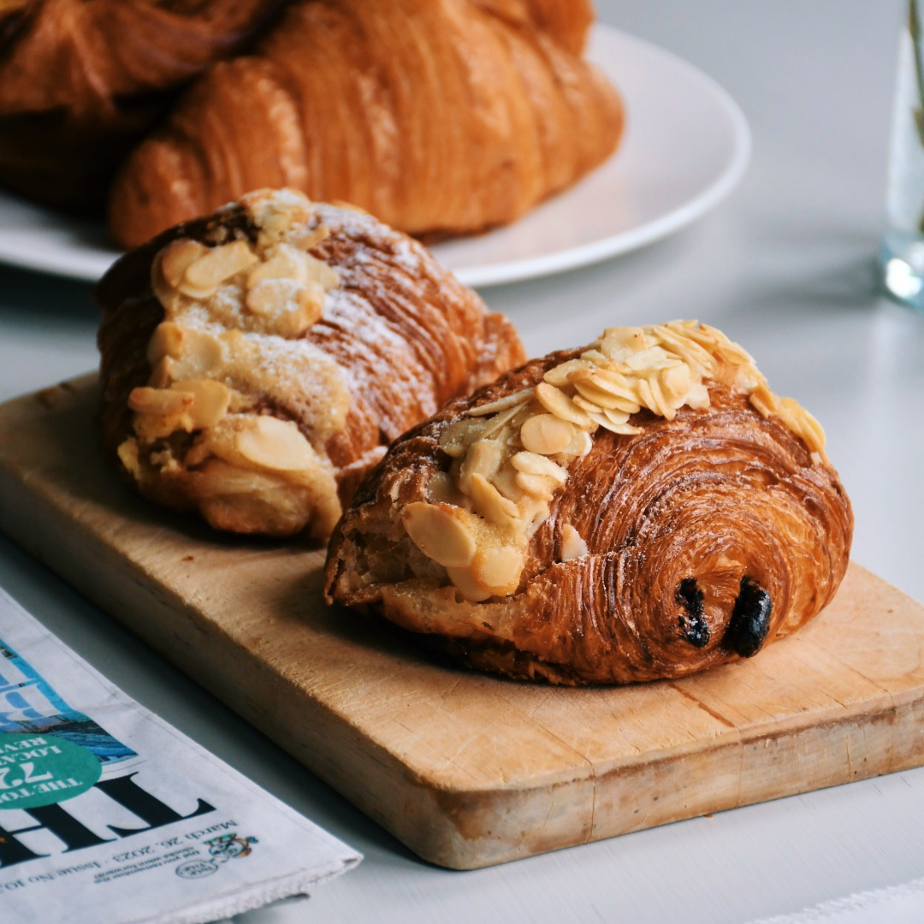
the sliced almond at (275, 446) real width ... 12 mm
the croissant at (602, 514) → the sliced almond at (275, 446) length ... 88 mm
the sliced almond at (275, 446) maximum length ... 20 mm
